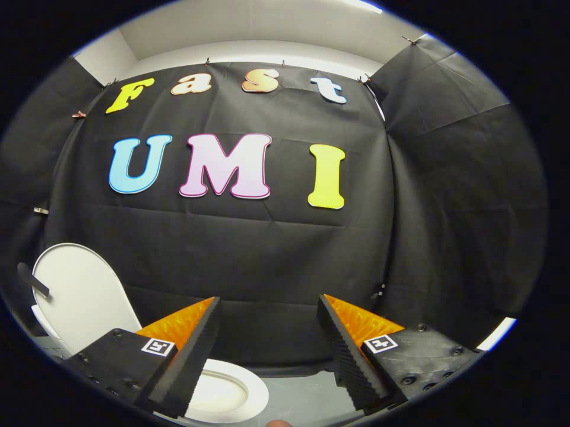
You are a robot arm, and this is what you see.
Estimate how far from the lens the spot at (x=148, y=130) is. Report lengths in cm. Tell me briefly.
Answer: About 73.6 centimeters.
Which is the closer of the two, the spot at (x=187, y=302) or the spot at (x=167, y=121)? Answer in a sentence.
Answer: The spot at (x=187, y=302) is the nearer one.
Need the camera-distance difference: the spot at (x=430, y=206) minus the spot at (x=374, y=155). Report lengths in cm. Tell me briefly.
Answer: -20.2 centimeters.
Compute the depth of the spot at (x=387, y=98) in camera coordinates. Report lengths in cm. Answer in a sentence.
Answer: The depth is 81.7 centimeters.
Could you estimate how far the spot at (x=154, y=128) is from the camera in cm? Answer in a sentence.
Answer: It's about 74.2 centimeters away.
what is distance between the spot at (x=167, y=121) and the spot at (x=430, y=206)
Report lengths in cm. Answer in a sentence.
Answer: It comes to 130.4 centimeters.
